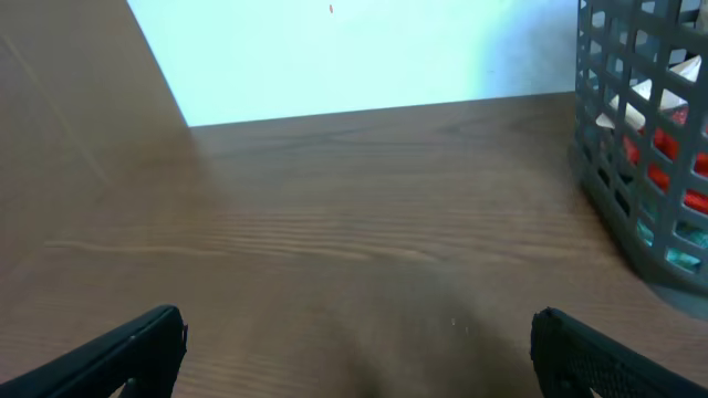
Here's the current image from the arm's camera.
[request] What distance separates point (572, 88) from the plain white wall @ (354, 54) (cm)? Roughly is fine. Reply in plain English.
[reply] Straight-line distance, point (572, 88) to the plain white wall @ (354, 54): 34 centimetres.
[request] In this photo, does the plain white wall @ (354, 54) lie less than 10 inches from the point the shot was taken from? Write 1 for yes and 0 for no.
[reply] 0
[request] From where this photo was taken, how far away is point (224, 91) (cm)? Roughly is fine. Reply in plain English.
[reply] Along the camera's viewing axis, point (224, 91) is 67 centimetres out.
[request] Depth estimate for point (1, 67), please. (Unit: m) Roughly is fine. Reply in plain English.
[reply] Point (1, 67) is at a depth of 0.43 metres.
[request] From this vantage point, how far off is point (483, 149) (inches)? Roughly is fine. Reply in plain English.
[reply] Looking through the camera, point (483, 149) is about 18 inches away.
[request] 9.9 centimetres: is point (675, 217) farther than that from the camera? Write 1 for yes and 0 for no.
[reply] 1
